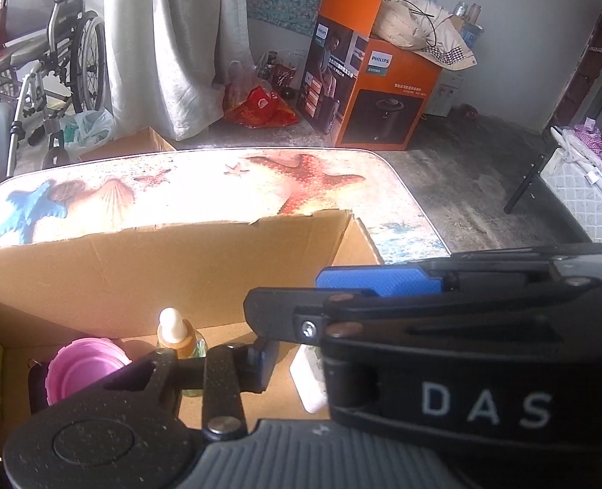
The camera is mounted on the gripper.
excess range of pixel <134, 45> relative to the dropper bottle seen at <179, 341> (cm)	66.9
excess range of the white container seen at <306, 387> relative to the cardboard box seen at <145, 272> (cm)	3.4
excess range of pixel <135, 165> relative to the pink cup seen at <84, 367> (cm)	17.2
